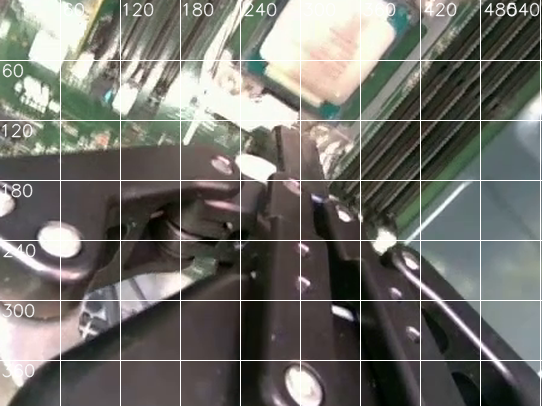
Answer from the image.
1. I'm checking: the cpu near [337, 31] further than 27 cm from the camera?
nope
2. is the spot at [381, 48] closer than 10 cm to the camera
nope
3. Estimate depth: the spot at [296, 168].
14.1 cm or so.
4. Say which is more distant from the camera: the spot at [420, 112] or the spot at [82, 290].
The spot at [420, 112] is further away.
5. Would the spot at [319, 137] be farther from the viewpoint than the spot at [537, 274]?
yep
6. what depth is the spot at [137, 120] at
Somewhere near 21.2 cm.
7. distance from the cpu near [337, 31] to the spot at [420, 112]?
My estimate is 5.5 cm.
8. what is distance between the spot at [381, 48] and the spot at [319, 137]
My estimate is 4.6 cm.
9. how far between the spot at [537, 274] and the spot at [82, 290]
It comes to 15.8 cm.
